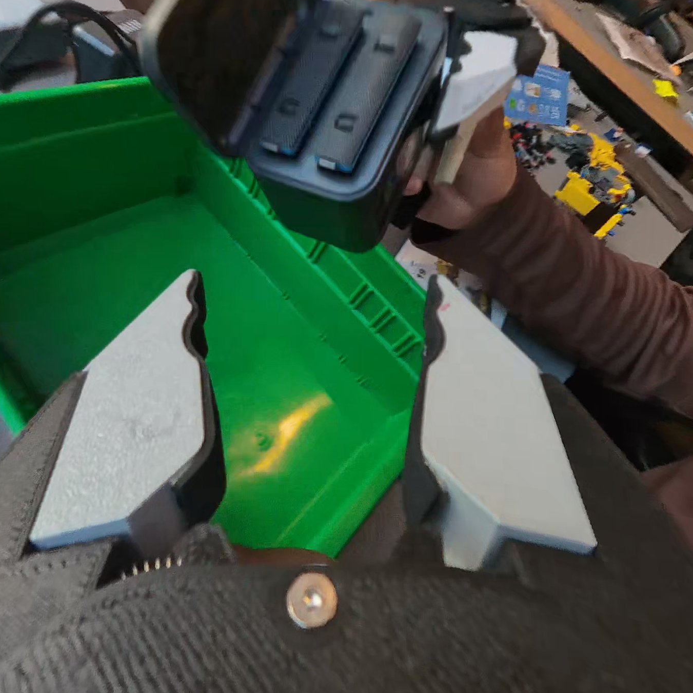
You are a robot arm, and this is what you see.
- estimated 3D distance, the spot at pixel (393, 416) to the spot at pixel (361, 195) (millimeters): 232
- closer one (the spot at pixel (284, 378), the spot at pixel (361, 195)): spot at pixel (361, 195)
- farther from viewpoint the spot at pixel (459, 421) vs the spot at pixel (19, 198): spot at pixel (19, 198)
